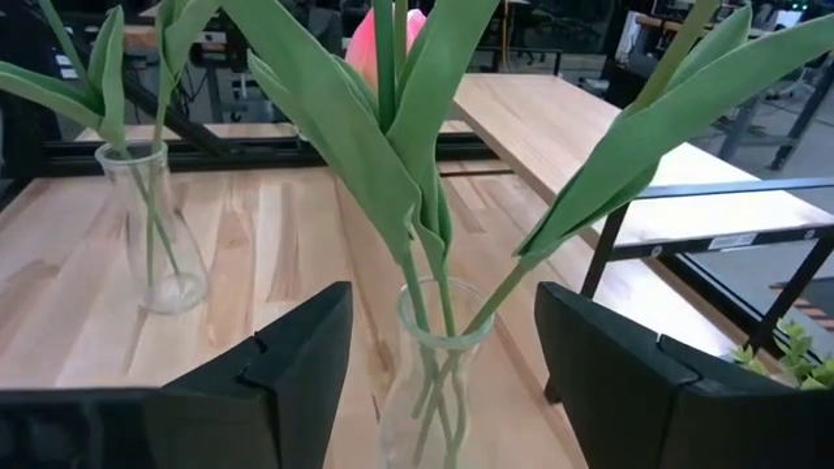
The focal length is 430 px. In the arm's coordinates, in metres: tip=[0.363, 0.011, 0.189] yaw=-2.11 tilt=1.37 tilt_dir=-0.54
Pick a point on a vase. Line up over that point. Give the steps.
Vase: at (170, 275)
Spot straight below the gripper: below the image
Error right in the image ≈ -0.223 m
Error up in the image ≈ 0.208 m
Image right, in the arm's axes = (cos(yaw), sin(yaw)) = (cos(-2.11), sin(-2.11)) = (-0.513, -0.858)
Image up, in the arm's axes = (-sin(yaw), cos(yaw)) = (0.858, -0.513)
Move = error right × image right + error up × image up = -0.223 × (-0.513, -0.858) + 0.208 × (0.858, -0.513) = (0.293, 0.085) m
Target = tip + move = (0.363, 0.011) + (0.293, 0.085) = (0.656, 0.096) m
Distance to move = √(0.293² + 0.085²) = 0.305 m
Lined up before moving (within 0.02 m)? 0.305 ≥ 0.02, so no
